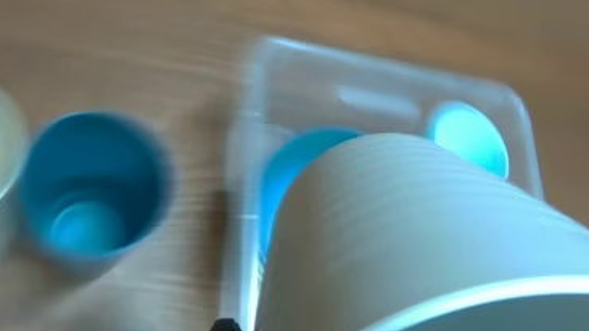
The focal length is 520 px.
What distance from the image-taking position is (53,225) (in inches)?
16.98

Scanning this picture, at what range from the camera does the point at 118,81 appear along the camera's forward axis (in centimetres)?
50.2

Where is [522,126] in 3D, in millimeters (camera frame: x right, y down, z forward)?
(211, -37, 501)

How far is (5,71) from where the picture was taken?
1.514 feet

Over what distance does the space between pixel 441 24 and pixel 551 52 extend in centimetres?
17.7

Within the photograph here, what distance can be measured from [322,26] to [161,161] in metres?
0.367

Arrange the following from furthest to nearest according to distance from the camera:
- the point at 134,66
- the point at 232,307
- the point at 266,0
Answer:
the point at 266,0 > the point at 134,66 > the point at 232,307

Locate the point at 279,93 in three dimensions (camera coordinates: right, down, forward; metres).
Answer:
(-0.015, -0.067, 0.486)

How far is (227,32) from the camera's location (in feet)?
1.874

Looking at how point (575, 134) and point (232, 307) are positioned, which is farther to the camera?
point (575, 134)

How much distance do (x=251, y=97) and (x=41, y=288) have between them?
0.763ft

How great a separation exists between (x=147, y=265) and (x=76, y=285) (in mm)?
61

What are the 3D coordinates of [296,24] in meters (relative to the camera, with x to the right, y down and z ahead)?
(0.002, -0.165, 0.612)

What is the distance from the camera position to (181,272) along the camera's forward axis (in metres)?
0.463

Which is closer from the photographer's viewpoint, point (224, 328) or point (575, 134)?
point (224, 328)

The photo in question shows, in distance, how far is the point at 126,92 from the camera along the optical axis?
1.643 ft

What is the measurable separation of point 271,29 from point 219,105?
121 mm

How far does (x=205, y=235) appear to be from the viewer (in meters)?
0.483

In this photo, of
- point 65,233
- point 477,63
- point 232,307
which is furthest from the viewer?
point 477,63

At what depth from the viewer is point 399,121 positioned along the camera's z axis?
1.717ft

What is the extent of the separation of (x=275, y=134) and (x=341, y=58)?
130 millimetres

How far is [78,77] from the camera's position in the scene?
0.487m
